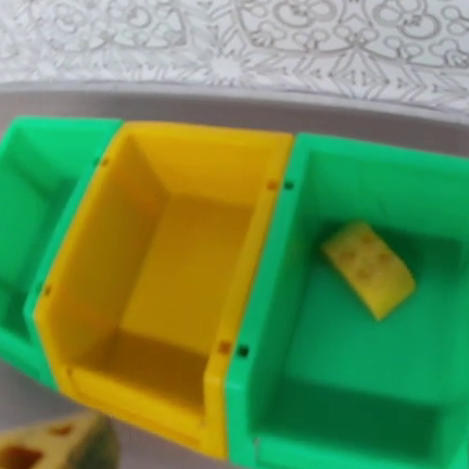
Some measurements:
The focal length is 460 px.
<question>If the robot was trying to centre the green bin at pixel x=346, y=402, did its aim overshoot to the right?</question>
<answer>no</answer>
<question>Scanning this image right to left, as in Arabic, would you reach the green bin at pixel x=346, y=402 before or after the centre?</question>
<answer>before</answer>
<question>Would the yellow lego at pixel x=377, y=273 be cut away before the middle if you cropped the photo bit by bit from its right side?</question>
<answer>yes</answer>
